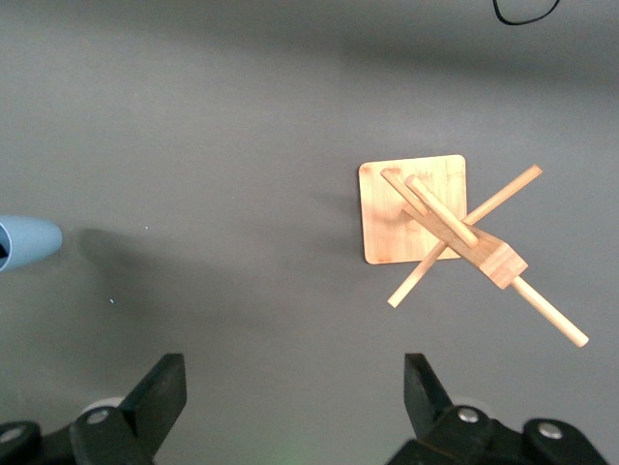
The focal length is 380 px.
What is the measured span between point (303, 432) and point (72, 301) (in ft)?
1.541

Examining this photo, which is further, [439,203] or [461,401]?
[461,401]

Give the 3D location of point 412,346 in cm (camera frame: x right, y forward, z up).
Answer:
(16.7, 62.2, -18.7)

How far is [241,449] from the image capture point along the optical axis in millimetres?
676

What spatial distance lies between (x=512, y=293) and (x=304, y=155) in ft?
1.303

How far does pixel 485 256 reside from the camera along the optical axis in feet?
0.868

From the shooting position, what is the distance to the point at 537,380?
61.5 cm

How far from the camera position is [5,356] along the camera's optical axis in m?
0.681

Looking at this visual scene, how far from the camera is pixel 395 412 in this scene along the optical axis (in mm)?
642

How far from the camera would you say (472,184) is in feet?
1.877

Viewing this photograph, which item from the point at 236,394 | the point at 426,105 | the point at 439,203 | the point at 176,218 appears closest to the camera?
the point at 439,203

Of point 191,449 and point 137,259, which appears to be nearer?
point 137,259

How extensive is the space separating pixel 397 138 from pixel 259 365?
0.441 metres

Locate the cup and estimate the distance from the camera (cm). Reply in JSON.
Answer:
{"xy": [24, 242], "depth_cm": 55.2}

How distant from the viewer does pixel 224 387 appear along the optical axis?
0.659m

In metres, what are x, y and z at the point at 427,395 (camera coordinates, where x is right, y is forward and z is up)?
(0.036, 0.117, -0.051)

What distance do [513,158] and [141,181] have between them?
0.587 meters

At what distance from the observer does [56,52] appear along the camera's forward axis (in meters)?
0.589
